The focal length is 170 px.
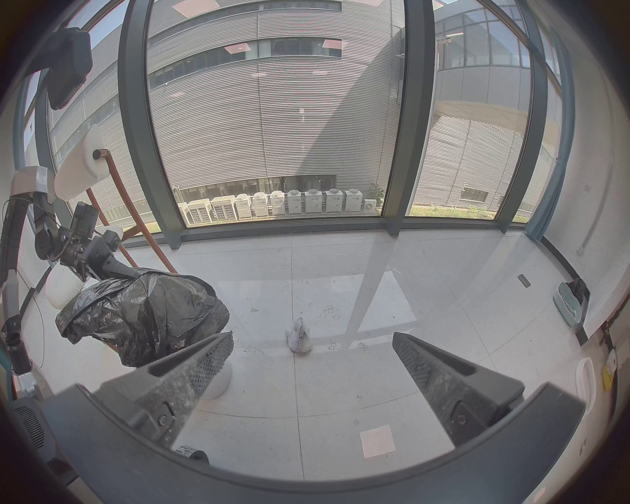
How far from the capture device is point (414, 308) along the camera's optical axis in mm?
613

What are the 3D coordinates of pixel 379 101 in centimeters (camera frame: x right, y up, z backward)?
(34.9, 79.8, -67.7)

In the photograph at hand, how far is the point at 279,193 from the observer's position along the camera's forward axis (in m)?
0.981

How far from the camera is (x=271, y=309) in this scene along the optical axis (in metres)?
0.645

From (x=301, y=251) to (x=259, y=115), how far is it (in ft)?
2.431

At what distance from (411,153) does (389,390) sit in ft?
3.380

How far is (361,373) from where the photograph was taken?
457 millimetres

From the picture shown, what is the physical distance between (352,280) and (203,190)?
1.002m

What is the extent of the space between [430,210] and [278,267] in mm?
1139

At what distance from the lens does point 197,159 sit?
30.90 inches

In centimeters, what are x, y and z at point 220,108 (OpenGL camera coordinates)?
(-47.4, 73.2, -63.6)

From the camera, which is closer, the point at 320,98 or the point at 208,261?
the point at 320,98

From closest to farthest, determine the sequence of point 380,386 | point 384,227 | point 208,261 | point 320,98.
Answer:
point 380,386
point 320,98
point 208,261
point 384,227

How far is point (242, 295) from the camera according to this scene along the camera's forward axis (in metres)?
0.692

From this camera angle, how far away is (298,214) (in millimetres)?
1073

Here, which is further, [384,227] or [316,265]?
[384,227]

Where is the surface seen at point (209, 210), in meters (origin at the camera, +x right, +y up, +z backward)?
(-0.679, 0.278, -0.994)

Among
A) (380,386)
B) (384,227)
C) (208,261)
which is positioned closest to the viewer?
(380,386)

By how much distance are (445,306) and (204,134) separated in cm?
144.8

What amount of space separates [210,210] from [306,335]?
0.969 meters

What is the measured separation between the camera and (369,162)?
2.960 ft

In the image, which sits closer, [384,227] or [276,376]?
[276,376]

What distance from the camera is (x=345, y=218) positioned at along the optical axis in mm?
1046
